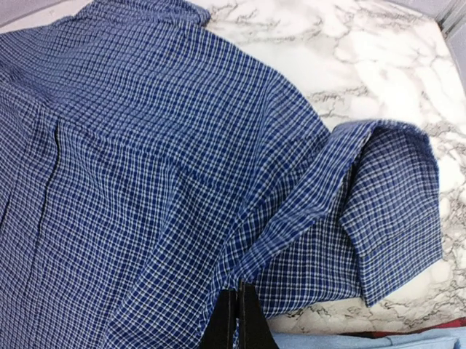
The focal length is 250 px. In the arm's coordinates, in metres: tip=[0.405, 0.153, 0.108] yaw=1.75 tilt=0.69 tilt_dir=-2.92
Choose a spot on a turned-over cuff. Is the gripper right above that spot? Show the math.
Turned-over cuff: at (393, 204)
Where the gripper would land: (232, 273)
Offset right in the image ≈ 0.130 m
Offset up in the image ≈ 0.041 m
Image right, in the arm's axes = (cos(yaw), sin(yaw)) = (cos(1.75), sin(1.75)) = (-0.178, 0.984)
Image up, in the arm's axes = (-sin(yaw), cos(yaw)) = (-0.984, -0.178)
Move = offset right × image right + offset up × image up = 0.130 × (-0.178, 0.984) + 0.041 × (-0.984, -0.178) = (-0.063, 0.121) m
New position = tip + move = (0.405, 0.153) + (-0.063, 0.121) = (0.342, 0.274) m
Distance to move = √((-0.063)² + 0.121²) = 0.136 m
Lined up (within 0.02 m)? 0.136 ≥ 0.02, so no
